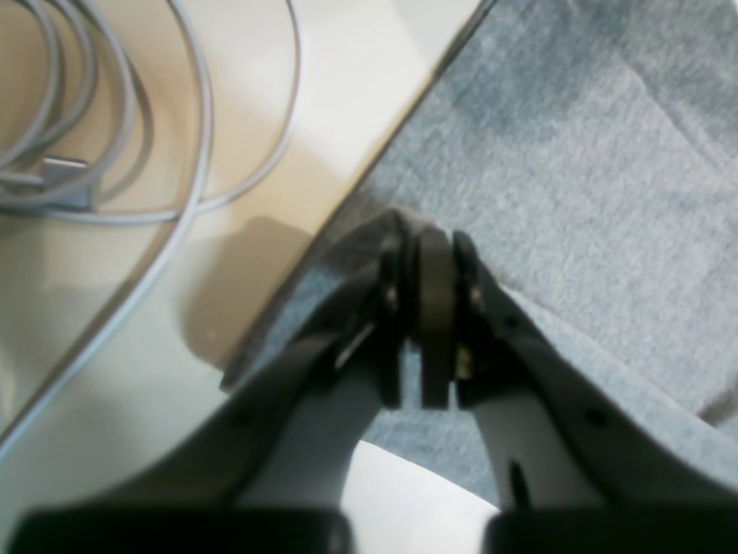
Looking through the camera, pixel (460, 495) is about 0.22 meters away.
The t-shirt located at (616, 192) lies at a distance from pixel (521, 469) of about 0.22 meters.
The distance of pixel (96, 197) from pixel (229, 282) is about 0.06 meters.
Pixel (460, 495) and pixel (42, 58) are 0.27 meters apart.
